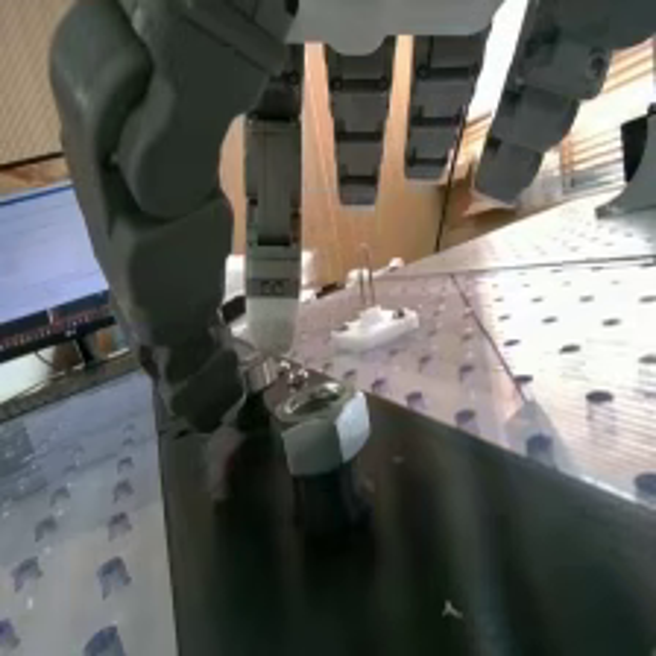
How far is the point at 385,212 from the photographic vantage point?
3018 mm

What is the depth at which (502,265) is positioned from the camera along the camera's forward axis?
319 millimetres

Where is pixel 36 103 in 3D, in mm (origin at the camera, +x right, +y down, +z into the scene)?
(-1641, -932, 2210)

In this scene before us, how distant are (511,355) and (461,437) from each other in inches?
2.50

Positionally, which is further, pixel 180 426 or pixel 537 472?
pixel 180 426

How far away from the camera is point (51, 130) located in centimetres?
224.8

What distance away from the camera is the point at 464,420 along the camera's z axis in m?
0.116

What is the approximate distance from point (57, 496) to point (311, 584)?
0.453ft

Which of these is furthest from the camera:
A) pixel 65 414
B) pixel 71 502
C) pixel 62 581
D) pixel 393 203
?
pixel 393 203

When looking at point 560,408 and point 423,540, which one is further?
point 560,408

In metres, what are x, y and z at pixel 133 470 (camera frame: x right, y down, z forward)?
(-0.079, 0.043, 0.159)

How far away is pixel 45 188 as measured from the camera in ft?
2.932

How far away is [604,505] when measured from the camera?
67 millimetres

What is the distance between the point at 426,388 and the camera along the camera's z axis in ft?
0.477

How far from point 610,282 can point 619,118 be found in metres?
2.667

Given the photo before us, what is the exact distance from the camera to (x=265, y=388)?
0.140m

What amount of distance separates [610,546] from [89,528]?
138mm

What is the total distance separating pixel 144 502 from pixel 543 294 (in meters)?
0.196

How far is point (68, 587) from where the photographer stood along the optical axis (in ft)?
0.331

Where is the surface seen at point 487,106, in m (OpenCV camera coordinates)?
(1.148, -1.224, 2.946)

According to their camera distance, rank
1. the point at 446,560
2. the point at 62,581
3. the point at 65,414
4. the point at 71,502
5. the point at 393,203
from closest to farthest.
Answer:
1. the point at 446,560
2. the point at 62,581
3. the point at 71,502
4. the point at 65,414
5. the point at 393,203

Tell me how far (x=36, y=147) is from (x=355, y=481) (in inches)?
110.60

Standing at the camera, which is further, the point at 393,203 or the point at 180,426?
the point at 393,203
